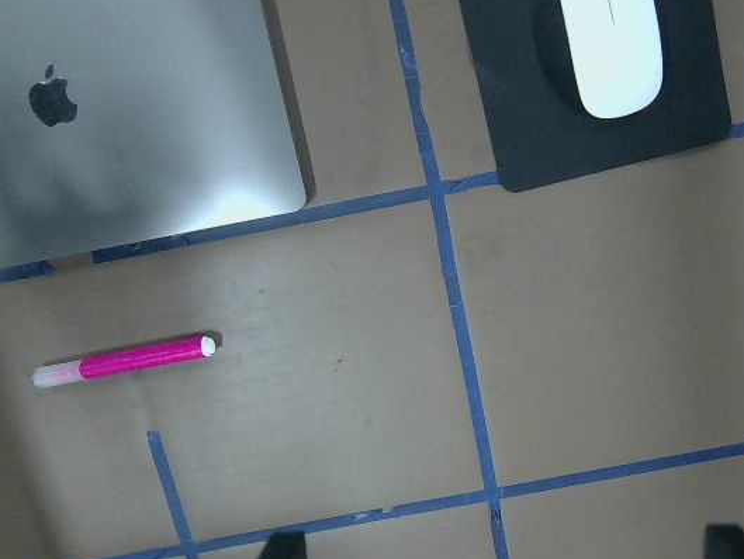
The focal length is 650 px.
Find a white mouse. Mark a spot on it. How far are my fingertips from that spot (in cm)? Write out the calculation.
Where the fingertips would meet: pixel (501, 542), depth ~ 16.0 cm
White mouse: pixel (608, 3), depth ~ 41.8 cm
Forward = object depth - fingertip depth = 41.8 - 16.0 = 25.8 cm
Right of the fingertips ~ 8.7 cm
Down from the fingertips ~ -25.1 cm
Distance = sqrt(forward**2 + right**2 + down**2) = sqrt(25.8**2 + 8.7**2 + (-25.1)**2) = 37.0 cm
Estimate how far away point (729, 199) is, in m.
0.47
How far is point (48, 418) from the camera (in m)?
0.50
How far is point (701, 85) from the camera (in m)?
0.45
